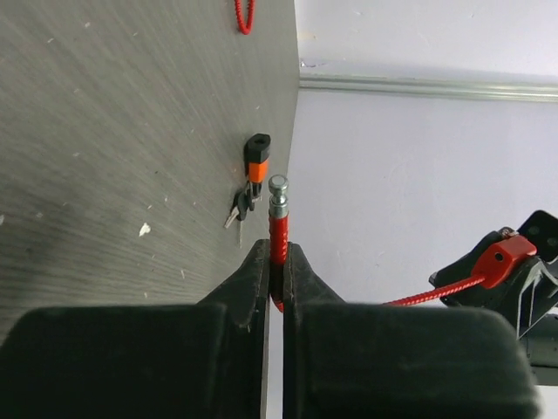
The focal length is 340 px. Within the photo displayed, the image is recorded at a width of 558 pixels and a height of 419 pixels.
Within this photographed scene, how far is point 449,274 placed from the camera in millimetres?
283

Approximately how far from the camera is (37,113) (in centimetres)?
11.0

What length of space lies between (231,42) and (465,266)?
26.8 cm

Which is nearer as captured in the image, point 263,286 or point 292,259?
point 263,286

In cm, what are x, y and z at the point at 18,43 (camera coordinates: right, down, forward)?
(-7.8, -5.0, 10.2)

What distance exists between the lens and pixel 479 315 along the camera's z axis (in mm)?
35

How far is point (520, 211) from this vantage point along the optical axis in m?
0.724

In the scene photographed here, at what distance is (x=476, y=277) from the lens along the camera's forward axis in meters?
0.245

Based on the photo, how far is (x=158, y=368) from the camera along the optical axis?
0.101ft

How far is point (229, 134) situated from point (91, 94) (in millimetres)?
187

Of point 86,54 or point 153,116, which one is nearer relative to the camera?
point 86,54

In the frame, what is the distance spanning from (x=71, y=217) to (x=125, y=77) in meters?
0.069

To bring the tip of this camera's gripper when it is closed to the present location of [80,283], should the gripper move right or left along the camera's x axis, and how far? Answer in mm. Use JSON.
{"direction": "left", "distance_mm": 78}

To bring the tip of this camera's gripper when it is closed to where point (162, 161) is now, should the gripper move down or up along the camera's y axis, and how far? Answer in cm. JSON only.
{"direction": "up", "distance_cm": 4.5}

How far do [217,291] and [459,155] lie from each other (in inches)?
32.12

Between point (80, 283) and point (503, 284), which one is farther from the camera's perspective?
point (503, 284)

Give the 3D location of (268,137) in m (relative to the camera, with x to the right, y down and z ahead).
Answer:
(-0.012, -0.084, 0.392)

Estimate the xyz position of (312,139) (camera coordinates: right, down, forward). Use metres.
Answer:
(0.079, -0.171, 0.812)

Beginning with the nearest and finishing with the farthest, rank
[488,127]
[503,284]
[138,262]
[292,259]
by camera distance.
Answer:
[292,259]
[138,262]
[503,284]
[488,127]

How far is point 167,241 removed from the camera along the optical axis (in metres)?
0.211

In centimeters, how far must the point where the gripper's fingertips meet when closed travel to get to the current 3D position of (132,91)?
10.0

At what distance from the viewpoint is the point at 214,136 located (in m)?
0.275

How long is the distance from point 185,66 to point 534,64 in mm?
838

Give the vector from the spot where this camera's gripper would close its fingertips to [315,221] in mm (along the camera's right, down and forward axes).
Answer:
(81, 5, 604)

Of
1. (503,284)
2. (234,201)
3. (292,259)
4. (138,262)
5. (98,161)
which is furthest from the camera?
(234,201)

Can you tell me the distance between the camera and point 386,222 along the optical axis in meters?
0.741

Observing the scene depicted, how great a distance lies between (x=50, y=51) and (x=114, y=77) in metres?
0.034
